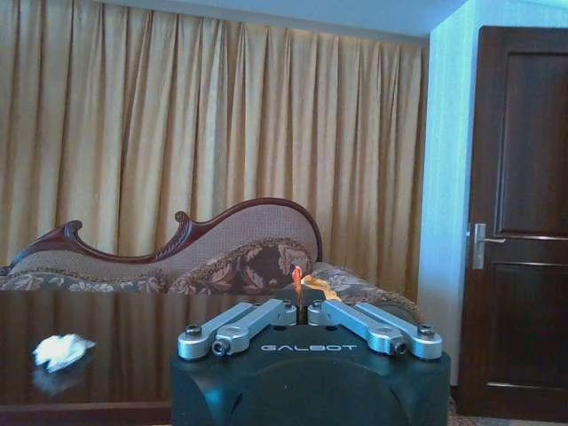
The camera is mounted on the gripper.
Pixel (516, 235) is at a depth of 177cm.
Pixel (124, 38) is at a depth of 237cm.
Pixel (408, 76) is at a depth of 275cm.
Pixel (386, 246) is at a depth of 273cm.
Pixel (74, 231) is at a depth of 187cm.
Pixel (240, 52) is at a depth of 252cm.
